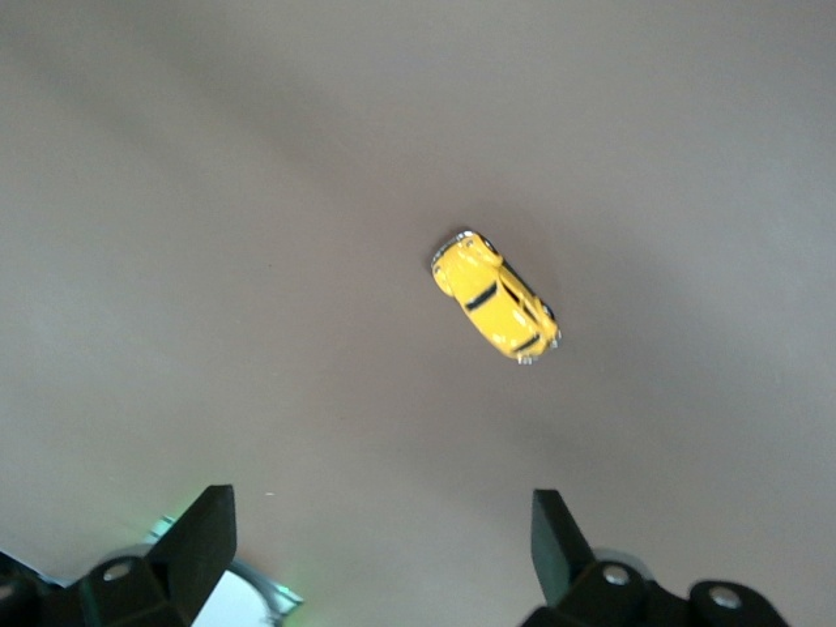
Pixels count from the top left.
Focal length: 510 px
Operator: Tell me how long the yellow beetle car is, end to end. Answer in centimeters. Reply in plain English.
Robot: 10.8 cm.
